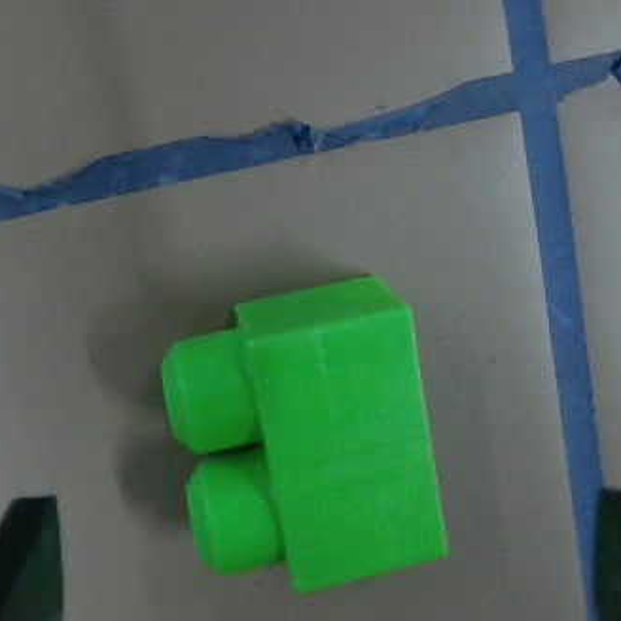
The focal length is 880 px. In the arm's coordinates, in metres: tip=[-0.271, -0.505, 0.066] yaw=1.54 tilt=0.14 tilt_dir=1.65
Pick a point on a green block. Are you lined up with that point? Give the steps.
Green block: pixel (305, 400)
Where the gripper would land: (290, 444)
Gap right in the image ≈ 0.004 m
Gap up in the image ≈ 0.010 m
Image right, in the arm's axes = (cos(yaw), sin(yaw)) = (cos(1.54), sin(1.54)) = (0.031, 1.000)
Image up, in the arm's axes = (-sin(yaw), cos(yaw)) = (-1.000, 0.031)
Move = gap right × image right + gap up × image up = 0.004 × (0.031, 1.000) + 0.010 × (-1.000, 0.031) = (-0.010, 0.004) m
Goal = tip + move = (-0.271, -0.505) + (-0.010, 0.004) = (-0.281, -0.501) m
Distance to move = √((-0.010)² + 0.004²) = 0.011 m
Lined up (within 0.02 m)? 0.011 < 0.02, so yes
